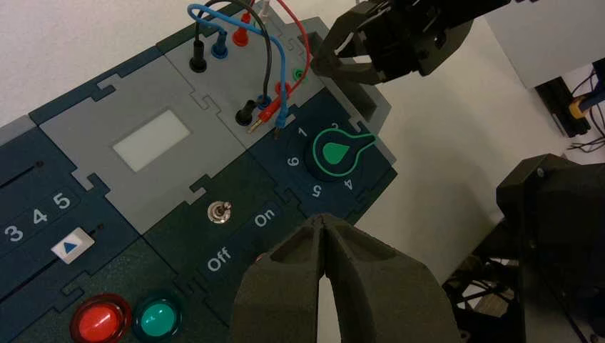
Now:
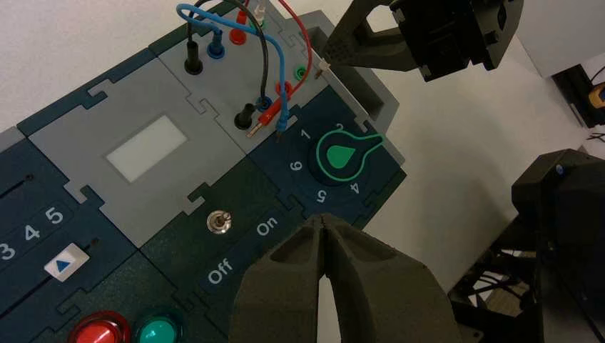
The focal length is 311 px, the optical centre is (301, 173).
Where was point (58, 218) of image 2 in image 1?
[66, 203]
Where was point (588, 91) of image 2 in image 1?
[568, 102]
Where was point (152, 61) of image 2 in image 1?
[159, 58]
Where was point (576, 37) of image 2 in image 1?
[556, 51]
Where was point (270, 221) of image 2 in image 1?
[268, 213]
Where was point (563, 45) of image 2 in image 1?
[545, 58]
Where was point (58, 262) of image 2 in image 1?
[65, 244]
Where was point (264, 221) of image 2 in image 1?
[262, 212]
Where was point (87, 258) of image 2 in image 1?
[92, 242]
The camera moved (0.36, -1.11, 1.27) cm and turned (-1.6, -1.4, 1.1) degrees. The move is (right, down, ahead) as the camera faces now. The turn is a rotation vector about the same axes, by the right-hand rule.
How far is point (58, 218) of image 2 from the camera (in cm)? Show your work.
Match in image 1: (66, 203)
Lens distortion: small
Without the rotation = (66, 203) rotated by (1.6, 1.4, -1.1) degrees = (79, 198)
Disparity in x = 79 - 58 = 21 px
Pixels from centre = 79 - 301 = -222 px
Depth = (focal length * move right - pixels from centre * move ahead) / disparity = (311 * 0.36 - (-222) * 1.27) / 21 = (111.96 - (-281.94)) / 21 = 393.9 / 21 = 18.8 cm
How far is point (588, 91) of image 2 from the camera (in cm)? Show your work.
Match in image 1: (568, 102)
Lens distortion: small
Without the rotation = (568, 102) rotated by (1.6, 1.4, -1.1) degrees = (582, 86)
Disparity in x = 582 - 588 = -6 px, too small to triangulate
Depth by eye ~ 50.8 cm
